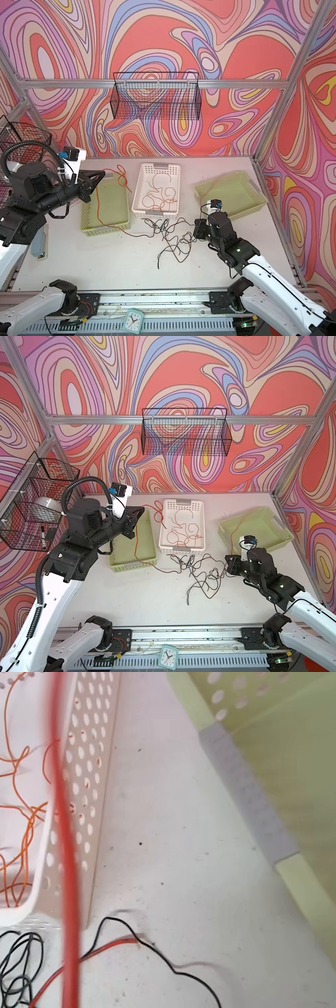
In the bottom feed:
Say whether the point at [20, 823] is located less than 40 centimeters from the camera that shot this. yes
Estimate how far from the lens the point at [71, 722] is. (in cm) 23.7
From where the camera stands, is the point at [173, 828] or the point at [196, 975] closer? point at [196, 975]
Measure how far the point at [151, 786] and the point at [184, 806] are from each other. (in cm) 3.5
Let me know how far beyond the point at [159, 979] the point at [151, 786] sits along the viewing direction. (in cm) 6.8
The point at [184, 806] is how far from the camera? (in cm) 28.1
